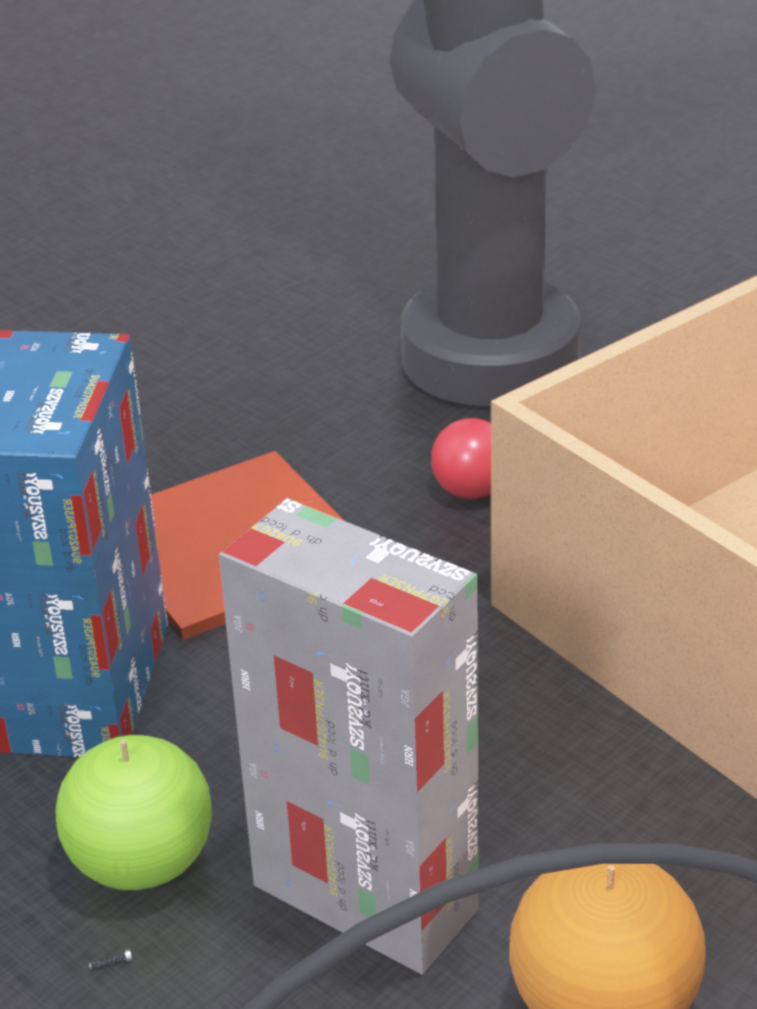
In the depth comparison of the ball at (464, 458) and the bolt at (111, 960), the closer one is the bolt.
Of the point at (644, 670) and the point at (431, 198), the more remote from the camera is the point at (431, 198).
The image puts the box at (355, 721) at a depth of 27 inches.
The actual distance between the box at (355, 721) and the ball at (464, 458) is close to 12 inches.
